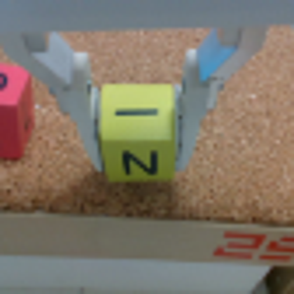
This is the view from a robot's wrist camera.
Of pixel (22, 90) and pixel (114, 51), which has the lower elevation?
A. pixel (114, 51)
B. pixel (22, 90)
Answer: A
